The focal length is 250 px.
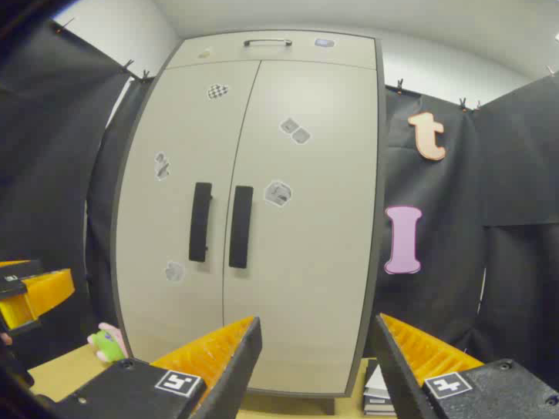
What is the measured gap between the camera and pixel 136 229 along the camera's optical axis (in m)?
0.447

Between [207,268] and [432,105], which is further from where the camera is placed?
[432,105]

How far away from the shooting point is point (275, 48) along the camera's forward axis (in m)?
0.480

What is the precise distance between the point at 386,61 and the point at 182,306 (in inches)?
59.76

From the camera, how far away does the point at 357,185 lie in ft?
1.362

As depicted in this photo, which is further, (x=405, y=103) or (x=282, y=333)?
(x=405, y=103)

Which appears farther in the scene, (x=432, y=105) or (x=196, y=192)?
(x=432, y=105)

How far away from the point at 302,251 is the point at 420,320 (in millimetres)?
866

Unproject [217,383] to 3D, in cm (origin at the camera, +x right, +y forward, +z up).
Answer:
(-2.8, 7.4, -7.7)

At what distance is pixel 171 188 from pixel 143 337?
0.382 m

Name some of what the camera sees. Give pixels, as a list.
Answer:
- green toy (104, 345)

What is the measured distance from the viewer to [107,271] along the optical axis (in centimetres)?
92.2

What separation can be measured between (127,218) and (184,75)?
0.391 m

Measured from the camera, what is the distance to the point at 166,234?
1.449ft

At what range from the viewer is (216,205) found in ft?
1.431

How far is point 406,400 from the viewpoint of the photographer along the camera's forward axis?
59 mm

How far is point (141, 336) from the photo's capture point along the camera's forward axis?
1.417ft

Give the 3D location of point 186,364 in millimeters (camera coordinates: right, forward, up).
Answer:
(-46, 86, -77)
